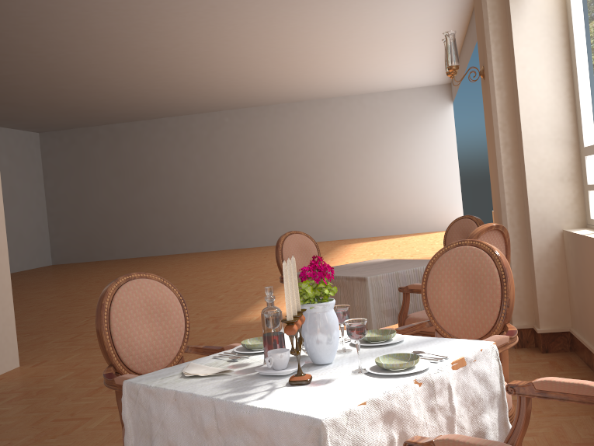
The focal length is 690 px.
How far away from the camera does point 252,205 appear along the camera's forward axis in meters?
19.8

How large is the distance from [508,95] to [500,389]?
3.09 m

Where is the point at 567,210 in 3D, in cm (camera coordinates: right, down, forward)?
(176, -8, 445)

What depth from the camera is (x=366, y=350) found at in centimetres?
207

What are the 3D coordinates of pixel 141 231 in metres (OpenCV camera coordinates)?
(-4.58, 0.26, 20.41)

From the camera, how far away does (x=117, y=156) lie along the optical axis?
67.1 feet

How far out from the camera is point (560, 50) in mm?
4407

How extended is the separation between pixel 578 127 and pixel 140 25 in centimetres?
754

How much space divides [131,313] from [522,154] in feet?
9.82

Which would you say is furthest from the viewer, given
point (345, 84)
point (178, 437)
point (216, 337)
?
point (345, 84)

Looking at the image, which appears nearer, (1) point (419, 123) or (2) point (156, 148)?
(1) point (419, 123)

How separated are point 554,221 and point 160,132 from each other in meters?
16.9

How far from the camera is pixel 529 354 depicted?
4.52 metres

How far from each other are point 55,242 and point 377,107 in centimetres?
1042

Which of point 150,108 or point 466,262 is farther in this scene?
point 150,108

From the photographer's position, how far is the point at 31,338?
287 inches

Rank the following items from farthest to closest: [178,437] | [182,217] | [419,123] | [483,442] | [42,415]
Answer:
1. [182,217]
2. [419,123]
3. [42,415]
4. [178,437]
5. [483,442]

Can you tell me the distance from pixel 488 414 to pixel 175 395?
2.85ft

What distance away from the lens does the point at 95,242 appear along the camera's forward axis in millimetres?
20694

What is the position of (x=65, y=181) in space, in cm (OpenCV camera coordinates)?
(-694, -125, 2077)

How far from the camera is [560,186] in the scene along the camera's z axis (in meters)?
4.45

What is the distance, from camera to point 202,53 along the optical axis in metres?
12.4

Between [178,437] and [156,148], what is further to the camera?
[156,148]
